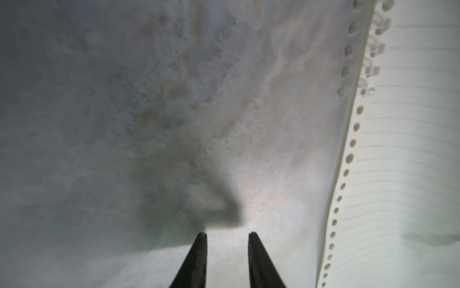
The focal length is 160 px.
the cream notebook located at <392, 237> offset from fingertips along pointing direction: 0.039 metres
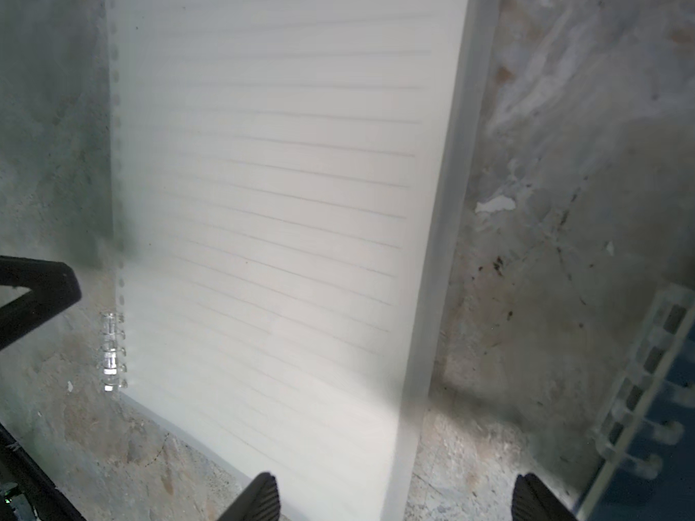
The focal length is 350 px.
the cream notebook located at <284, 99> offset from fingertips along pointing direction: 0.084 metres
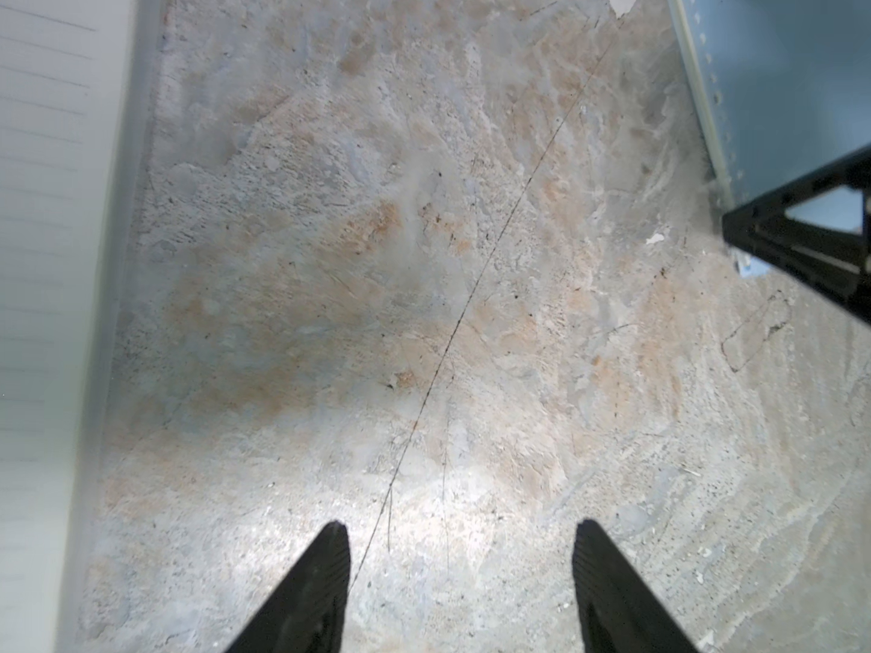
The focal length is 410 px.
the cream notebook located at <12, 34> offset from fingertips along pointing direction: 0.093 metres
